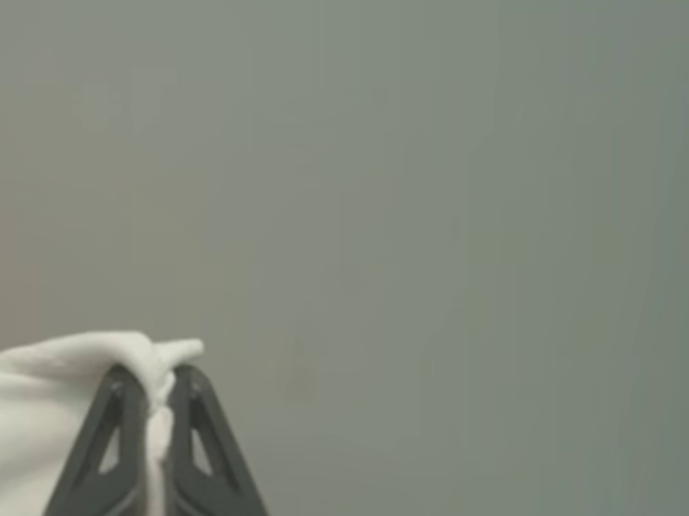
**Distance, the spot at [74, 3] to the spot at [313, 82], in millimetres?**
Estimated: 96 mm.

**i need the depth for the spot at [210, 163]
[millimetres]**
Close to 280 mm.

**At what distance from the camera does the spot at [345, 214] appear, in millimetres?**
Its depth is about 302 mm.

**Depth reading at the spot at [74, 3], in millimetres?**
Roughly 249 mm from the viewpoint.

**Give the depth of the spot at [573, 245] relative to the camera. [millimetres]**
It's roughly 333 mm from the lens.

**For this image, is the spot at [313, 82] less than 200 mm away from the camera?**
No.

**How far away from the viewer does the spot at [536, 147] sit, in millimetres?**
I'd estimate 314 mm.

